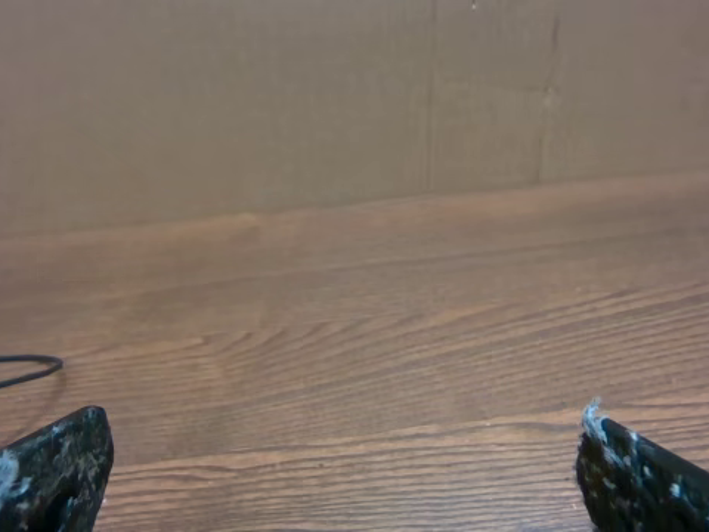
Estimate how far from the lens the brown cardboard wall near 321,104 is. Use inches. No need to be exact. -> 22
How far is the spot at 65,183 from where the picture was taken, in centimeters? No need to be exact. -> 58
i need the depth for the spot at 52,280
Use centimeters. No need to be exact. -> 50
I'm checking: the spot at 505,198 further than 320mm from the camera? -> yep
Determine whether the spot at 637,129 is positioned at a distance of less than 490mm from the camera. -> nope
